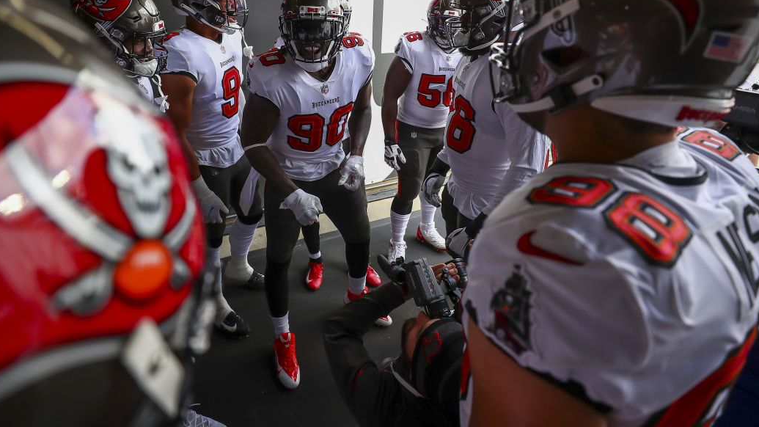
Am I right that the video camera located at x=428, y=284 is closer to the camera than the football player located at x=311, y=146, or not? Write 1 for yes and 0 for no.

1

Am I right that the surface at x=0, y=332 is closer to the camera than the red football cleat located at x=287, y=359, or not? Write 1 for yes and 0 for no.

1

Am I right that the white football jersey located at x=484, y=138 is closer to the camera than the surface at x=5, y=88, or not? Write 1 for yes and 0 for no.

0

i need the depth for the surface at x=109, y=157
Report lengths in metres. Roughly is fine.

about 0.72 m

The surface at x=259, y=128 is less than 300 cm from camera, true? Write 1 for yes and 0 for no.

1

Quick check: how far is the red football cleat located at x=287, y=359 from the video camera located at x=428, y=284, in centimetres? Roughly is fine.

about 113 cm

